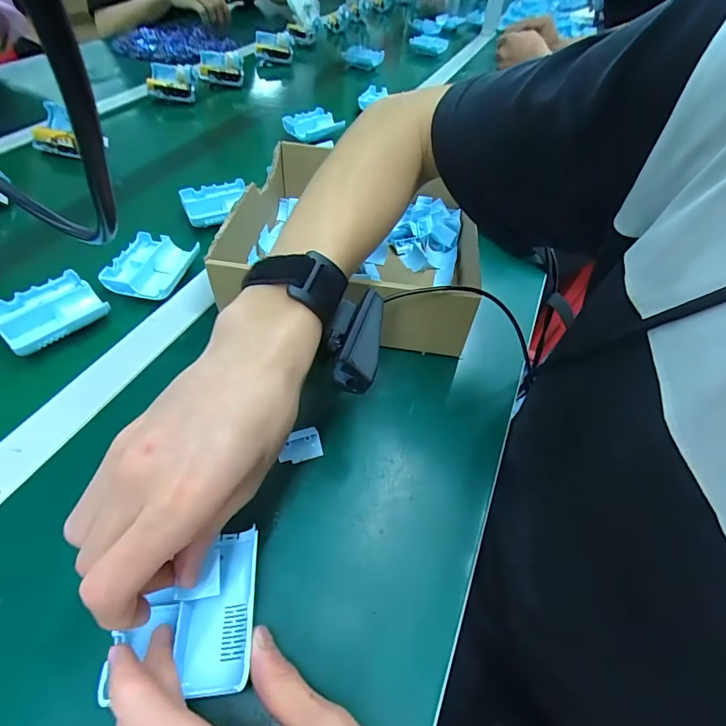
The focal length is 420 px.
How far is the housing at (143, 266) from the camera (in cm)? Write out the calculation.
Edge pixels: (98, 279), (199, 244)
Physical span: about 10.9 cm
Apparent span = sqrt((199 - 98)^2 + (279 - 244)^2) = 107 px
Distance = focal length * physical span / apparent span = 420 * 10.9 / 107 = 42.8 cm
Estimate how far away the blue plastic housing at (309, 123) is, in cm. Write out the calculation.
Edge pixels: (288, 135), (344, 121)
Physical span: about 9.4 cm
Apparent span = sqrt((344 - 288)^2 + (135 - 121)^2) = 58 px
Distance = focal length * physical span / apparent span = 420 * 9.4 / 58 = 68.1 cm
